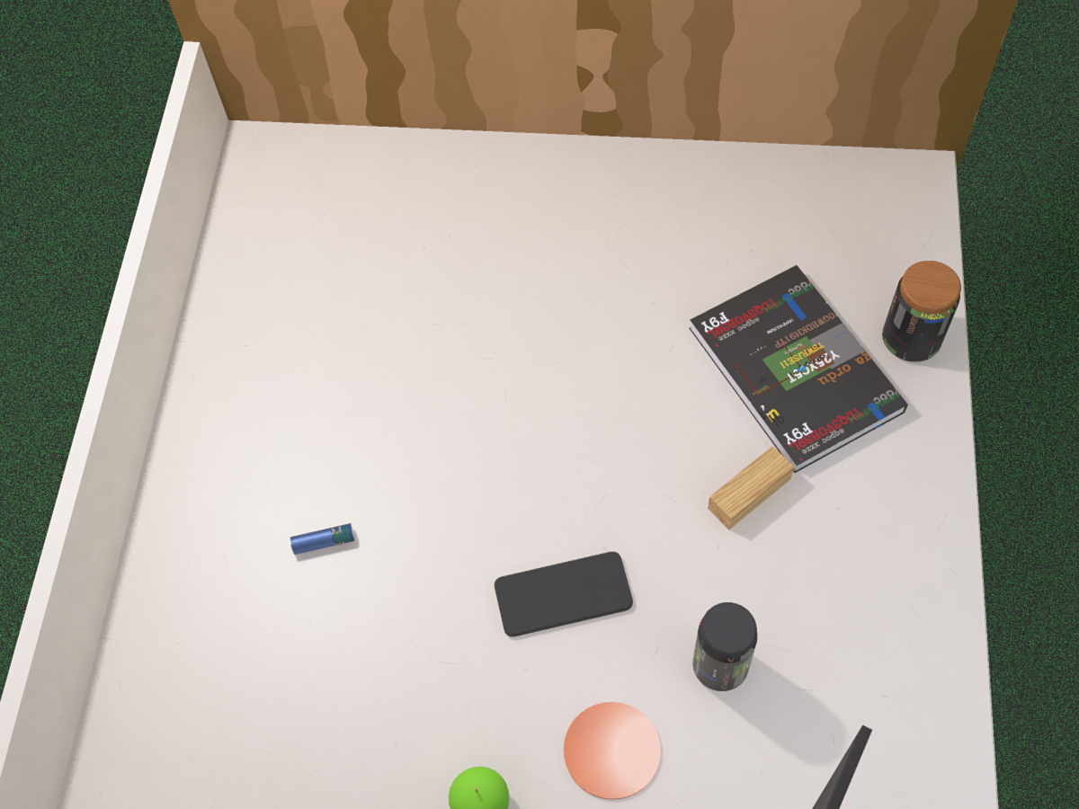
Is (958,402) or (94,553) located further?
(958,402)

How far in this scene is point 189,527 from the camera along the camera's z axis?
158.7 centimetres

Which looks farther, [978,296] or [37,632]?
[978,296]

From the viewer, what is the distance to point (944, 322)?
5.154 feet

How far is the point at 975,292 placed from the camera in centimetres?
269.9

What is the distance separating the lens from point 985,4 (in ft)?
5.139

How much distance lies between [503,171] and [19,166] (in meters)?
1.575

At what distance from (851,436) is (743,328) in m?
0.184

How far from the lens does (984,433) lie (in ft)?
8.378

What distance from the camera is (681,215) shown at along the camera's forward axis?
5.790 ft

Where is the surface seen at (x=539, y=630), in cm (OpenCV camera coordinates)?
(0.0, 24.7, 150.7)

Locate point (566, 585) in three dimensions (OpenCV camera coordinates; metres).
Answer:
(0.029, 0.200, 1.525)

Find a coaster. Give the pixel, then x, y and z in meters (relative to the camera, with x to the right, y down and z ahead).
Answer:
(611, 751), at (0.076, 0.362, 1.440)

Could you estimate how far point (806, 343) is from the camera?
5.391 ft

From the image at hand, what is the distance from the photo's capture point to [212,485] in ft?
5.286

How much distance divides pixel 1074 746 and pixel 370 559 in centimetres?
134.8

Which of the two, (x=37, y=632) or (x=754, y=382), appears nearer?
(x=37, y=632)

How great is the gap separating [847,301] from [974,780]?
1.925ft

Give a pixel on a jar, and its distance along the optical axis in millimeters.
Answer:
(725,646), 1366 millimeters
